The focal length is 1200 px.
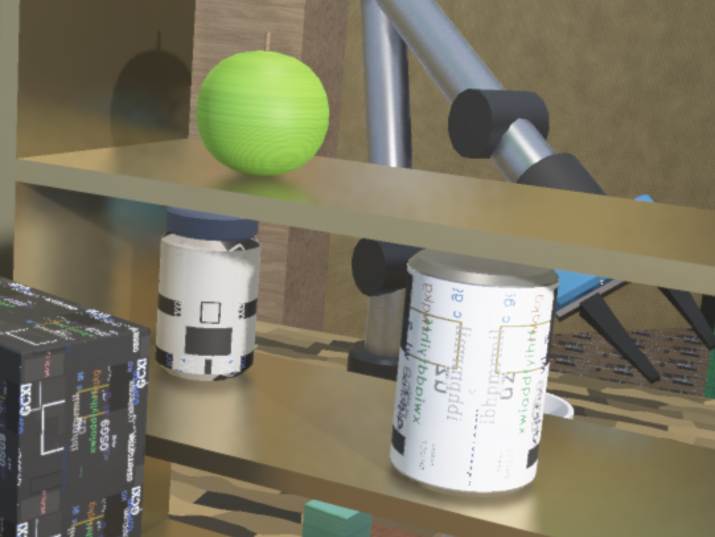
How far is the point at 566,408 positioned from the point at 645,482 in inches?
9.02

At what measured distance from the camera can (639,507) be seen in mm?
585

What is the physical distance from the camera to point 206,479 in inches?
37.21

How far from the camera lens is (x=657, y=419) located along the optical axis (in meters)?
1.19

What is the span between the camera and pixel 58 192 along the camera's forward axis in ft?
2.19

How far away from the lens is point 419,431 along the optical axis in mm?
579

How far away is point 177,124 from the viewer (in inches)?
30.31

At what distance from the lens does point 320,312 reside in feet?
7.77

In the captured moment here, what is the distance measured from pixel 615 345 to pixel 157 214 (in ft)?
1.22

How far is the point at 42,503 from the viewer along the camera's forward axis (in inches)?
20.40

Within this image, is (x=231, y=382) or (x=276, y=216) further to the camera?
(x=231, y=382)

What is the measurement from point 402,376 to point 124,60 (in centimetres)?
26.4

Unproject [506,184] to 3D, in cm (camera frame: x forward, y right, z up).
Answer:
(69.1, 8.6, 4.8)

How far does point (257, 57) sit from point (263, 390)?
204 millimetres

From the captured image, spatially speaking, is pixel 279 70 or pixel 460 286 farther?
pixel 279 70

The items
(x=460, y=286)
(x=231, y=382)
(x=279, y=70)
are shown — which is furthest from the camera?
(x=231, y=382)

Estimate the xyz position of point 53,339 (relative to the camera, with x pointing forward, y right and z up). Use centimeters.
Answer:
(51.6, -13.1, -3.1)
